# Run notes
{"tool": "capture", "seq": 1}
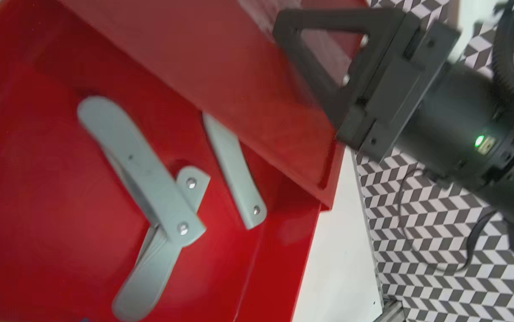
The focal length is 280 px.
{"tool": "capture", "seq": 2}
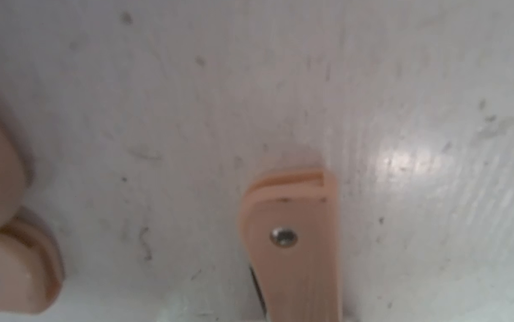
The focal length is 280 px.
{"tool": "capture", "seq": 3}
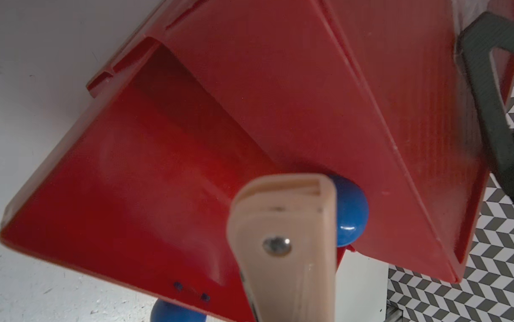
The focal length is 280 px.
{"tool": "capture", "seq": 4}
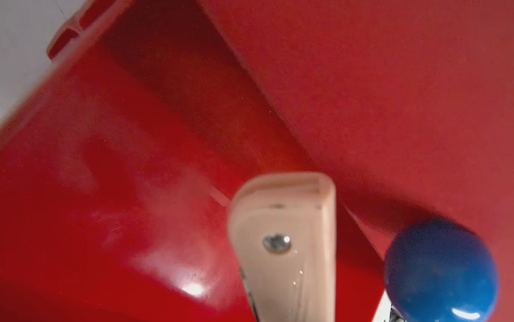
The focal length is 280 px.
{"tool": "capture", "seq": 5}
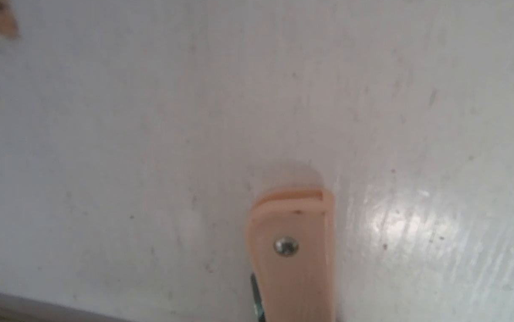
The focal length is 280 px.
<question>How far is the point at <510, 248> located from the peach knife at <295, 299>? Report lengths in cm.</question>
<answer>approx. 5.8 centimeters</answer>
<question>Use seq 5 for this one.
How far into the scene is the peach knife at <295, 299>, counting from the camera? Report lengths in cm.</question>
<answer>approx. 7.0 centimeters</answer>
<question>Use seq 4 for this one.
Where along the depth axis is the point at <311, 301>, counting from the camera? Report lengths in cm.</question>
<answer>approx. 6.8 centimeters</answer>
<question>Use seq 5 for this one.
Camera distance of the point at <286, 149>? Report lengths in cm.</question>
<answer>approx. 6.4 centimeters</answer>
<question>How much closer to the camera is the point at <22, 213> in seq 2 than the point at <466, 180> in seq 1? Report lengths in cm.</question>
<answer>7.9 centimeters</answer>
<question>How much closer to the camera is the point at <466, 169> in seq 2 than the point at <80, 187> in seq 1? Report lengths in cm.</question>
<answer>11.5 centimeters</answer>
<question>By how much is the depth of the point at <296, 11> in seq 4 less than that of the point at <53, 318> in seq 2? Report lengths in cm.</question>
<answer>2.9 centimeters</answer>
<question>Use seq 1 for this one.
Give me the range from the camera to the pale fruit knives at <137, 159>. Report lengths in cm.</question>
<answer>approx. 17.7 centimeters</answer>
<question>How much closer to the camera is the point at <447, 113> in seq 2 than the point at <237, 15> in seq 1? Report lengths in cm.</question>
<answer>12.9 centimeters</answer>
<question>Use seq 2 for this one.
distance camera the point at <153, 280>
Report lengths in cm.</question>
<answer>approx. 7.5 centimeters</answer>
